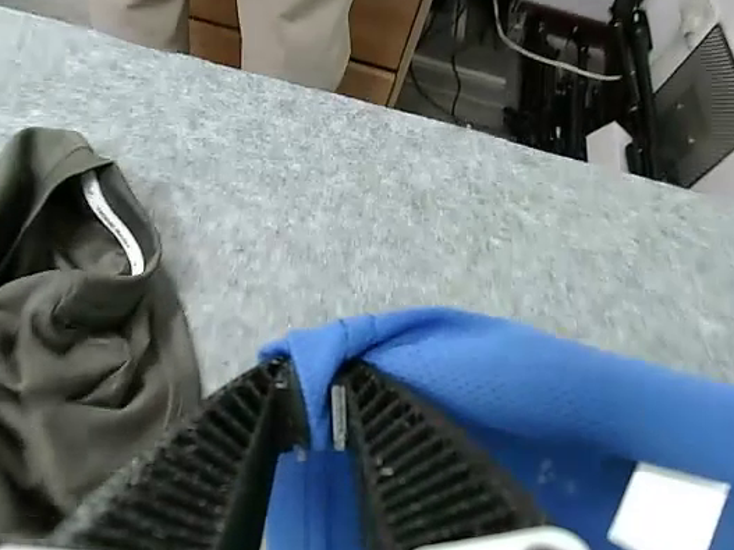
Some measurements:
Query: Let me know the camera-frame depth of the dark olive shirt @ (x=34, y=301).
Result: 10.4 inches or so.
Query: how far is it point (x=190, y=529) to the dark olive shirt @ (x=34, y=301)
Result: My estimate is 8.6 inches.
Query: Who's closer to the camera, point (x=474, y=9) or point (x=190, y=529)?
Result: Point (x=190, y=529) is the nearer one.
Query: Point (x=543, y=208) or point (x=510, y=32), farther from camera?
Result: I think point (x=510, y=32).
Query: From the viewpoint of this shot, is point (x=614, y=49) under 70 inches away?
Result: Yep.
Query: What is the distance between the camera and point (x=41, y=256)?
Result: 12.4 inches.
